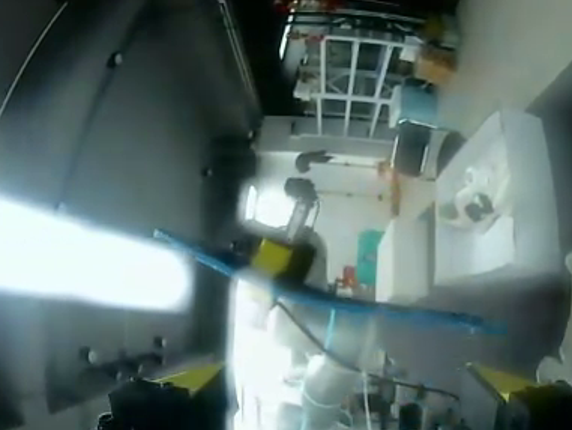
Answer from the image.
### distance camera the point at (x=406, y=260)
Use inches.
About 44.0 in.

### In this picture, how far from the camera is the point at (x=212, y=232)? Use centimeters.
About 497.4 cm.

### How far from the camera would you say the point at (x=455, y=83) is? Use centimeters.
About 268.4 cm.

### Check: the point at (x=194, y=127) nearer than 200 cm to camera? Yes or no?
No.

